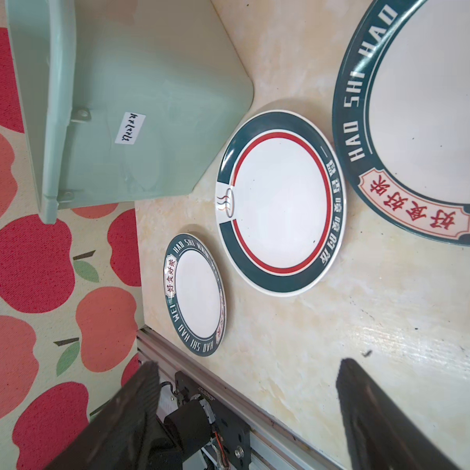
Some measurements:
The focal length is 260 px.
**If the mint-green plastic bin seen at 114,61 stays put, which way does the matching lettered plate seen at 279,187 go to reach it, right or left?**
left

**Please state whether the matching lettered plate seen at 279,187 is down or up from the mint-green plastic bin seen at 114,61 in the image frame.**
down

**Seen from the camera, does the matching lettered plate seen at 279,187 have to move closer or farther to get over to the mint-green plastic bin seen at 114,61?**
closer

